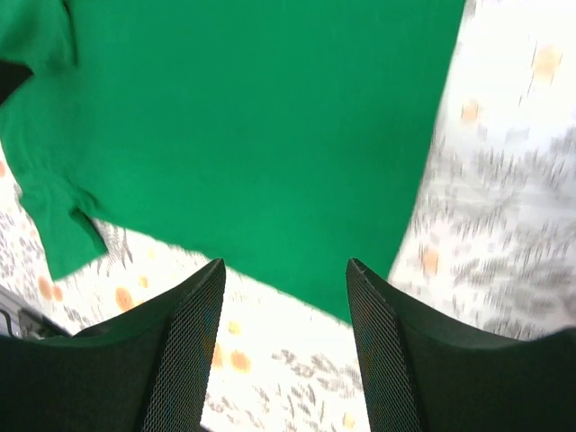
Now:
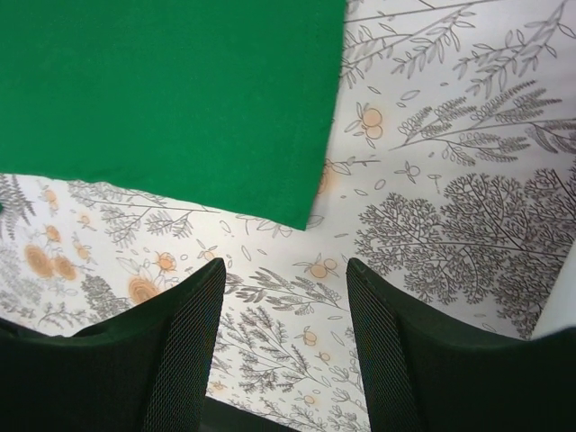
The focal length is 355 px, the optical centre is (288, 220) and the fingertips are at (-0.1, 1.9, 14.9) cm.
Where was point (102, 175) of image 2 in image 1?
[198, 248]
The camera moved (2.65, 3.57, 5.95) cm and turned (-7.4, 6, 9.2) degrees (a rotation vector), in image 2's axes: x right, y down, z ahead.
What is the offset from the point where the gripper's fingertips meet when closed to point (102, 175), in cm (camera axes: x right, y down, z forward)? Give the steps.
Match in image 1: (198, 248)
Lens distortion: small
Without the rotation = (198, 248) rotated by (7.4, -6, -9.2) degrees = (160, 220)
Disparity in x = 160 - 102 = 58 px
Pixels from centre = 160 - 288 = -128 px
Depth = (focal length * move right - pixels from centre * move ahead) / disparity = (355 * 2.65 - (-128) * 5.95) / 58 = (940.75 - (-761.6)) / 58 = 1702.35 / 58 = 29.4 cm
Right of the camera = (x - centre x) * depth / focal length = (102 - 288) * 29.4 / 355 = -15.4 cm
Down from the camera = (y - centre y) * depth / focal length = (175 - 220) * 29.4 / 355 = -3.7 cm
Offset = (right, down, depth) - fingertips = (-15.4, -3.7, 29.4) - (-0.1, 1.9, 14.9) = (-15.3, -5.6, 14.5) cm
Is that point where the fingertips would close? no
